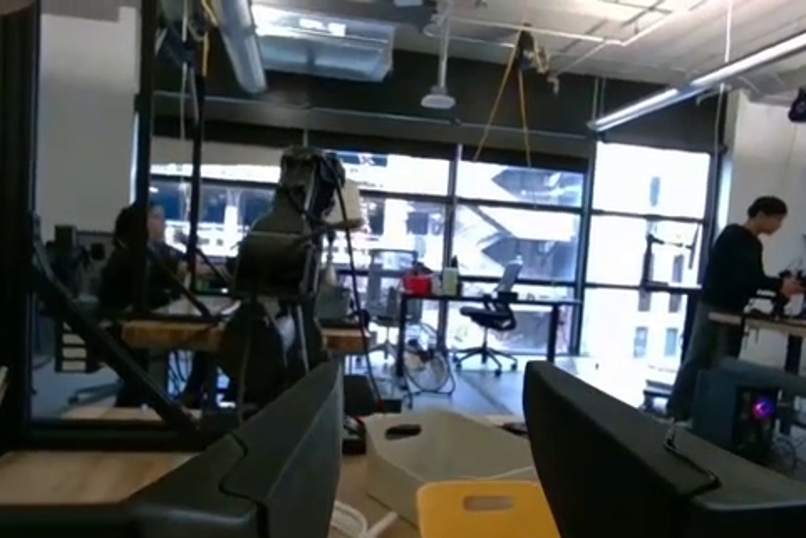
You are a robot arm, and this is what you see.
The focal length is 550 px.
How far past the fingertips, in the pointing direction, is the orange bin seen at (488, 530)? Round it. 29 cm
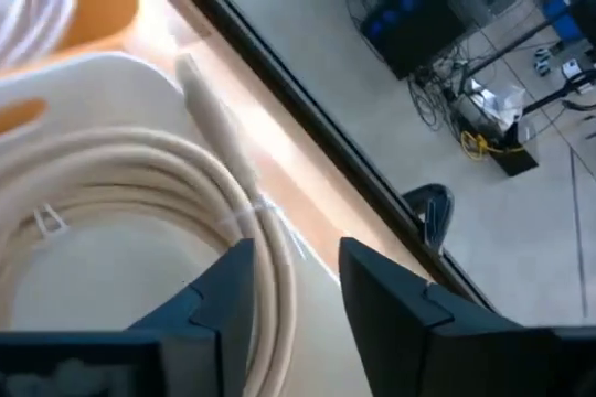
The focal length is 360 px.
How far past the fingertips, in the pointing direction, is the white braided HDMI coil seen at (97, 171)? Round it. 3 cm
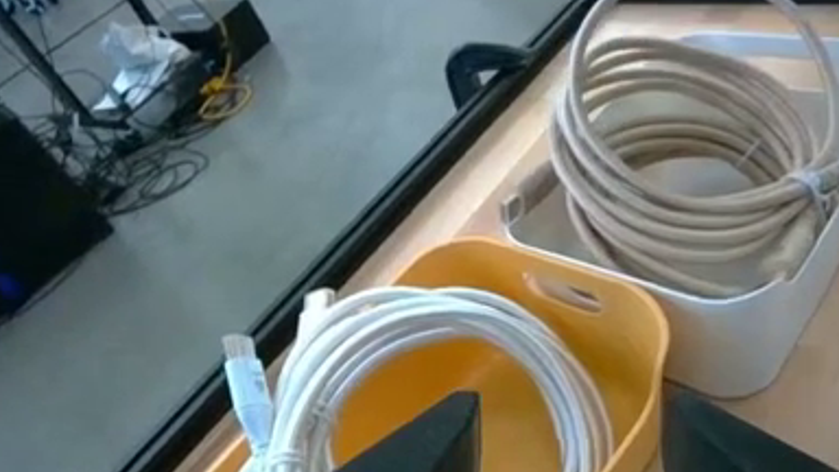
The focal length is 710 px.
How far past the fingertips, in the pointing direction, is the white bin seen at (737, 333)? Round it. 20 cm
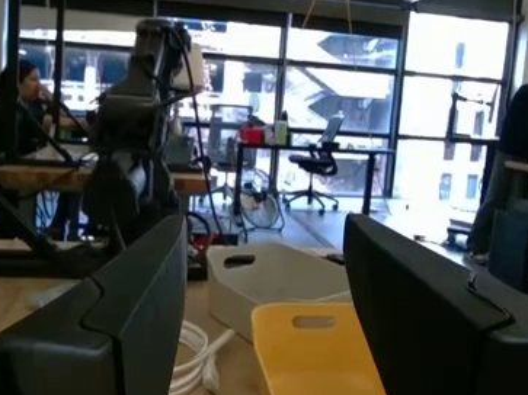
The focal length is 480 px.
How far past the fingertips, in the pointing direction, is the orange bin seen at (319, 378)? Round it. 28 cm
